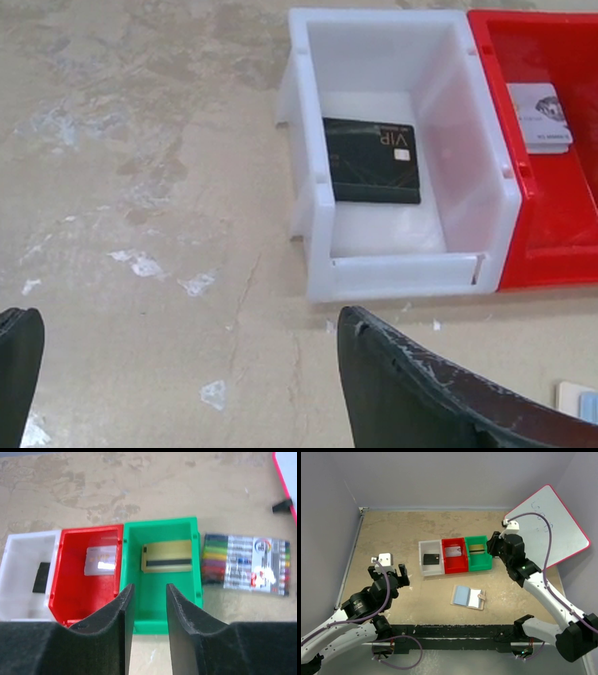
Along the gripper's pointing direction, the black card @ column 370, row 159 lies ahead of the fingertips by 0.231 meters.
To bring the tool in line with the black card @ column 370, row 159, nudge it right.
